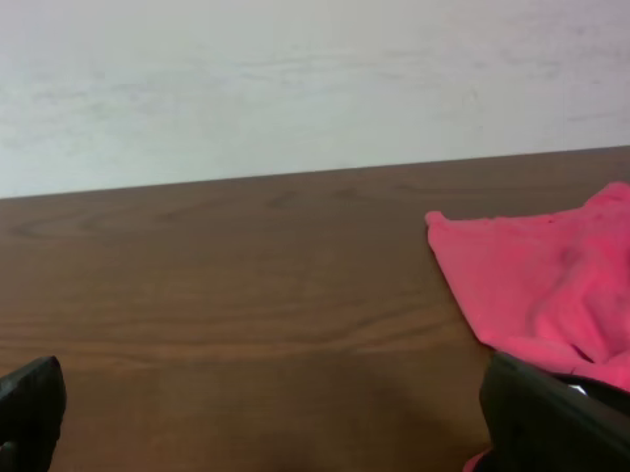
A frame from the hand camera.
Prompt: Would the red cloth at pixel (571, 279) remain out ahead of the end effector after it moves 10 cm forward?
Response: Yes

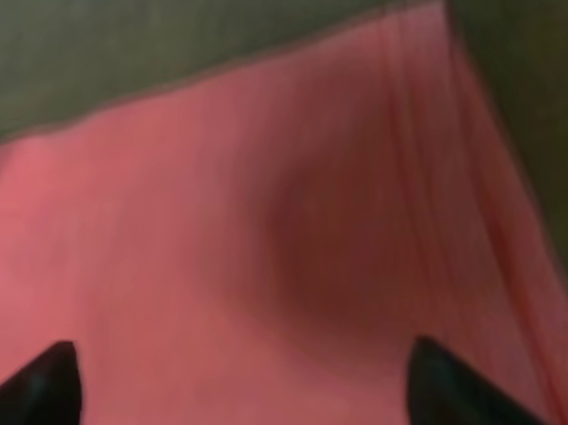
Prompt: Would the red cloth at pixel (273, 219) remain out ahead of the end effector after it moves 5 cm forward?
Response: Yes

